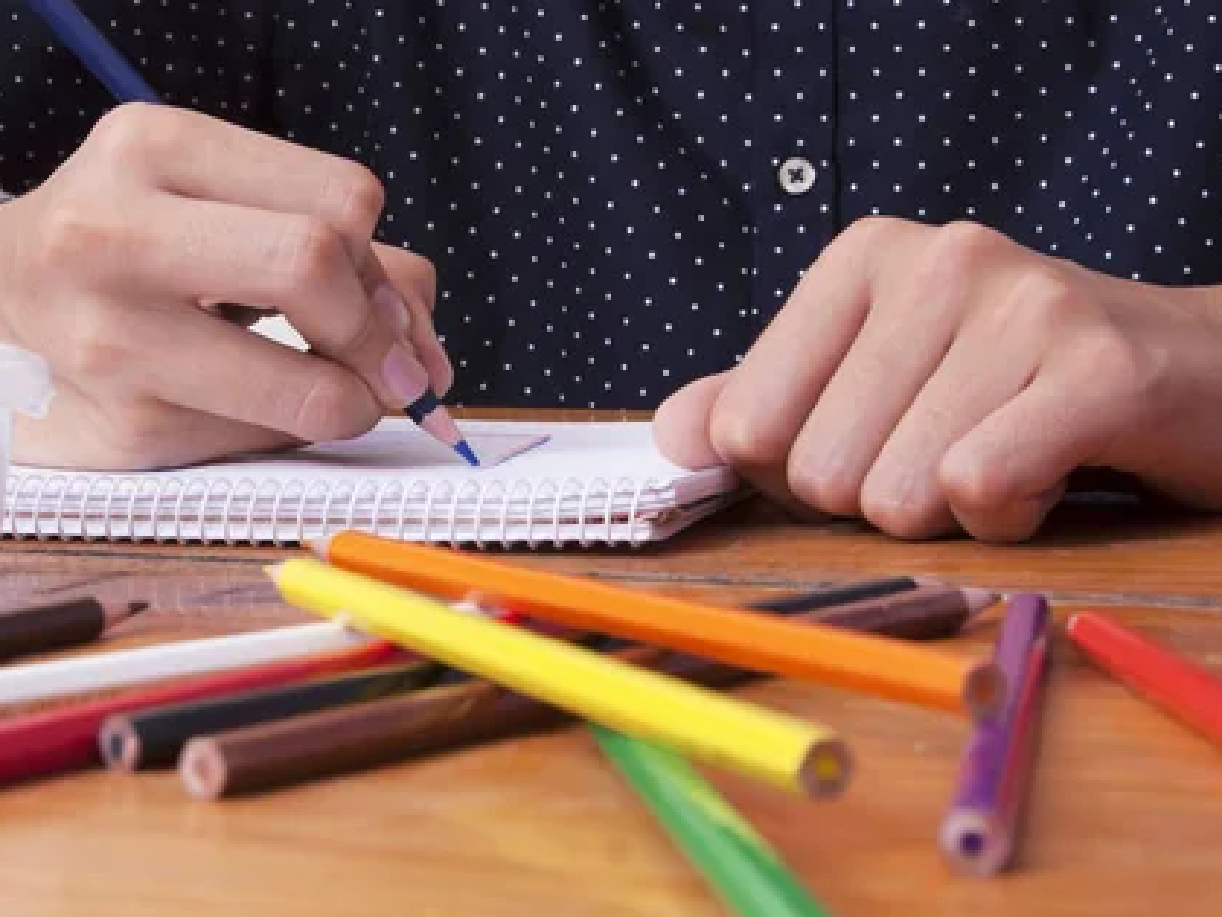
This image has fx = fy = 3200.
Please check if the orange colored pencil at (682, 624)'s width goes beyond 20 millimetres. No.
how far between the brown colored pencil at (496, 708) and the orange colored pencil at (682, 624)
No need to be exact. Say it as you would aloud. Thirty-seven millimetres.
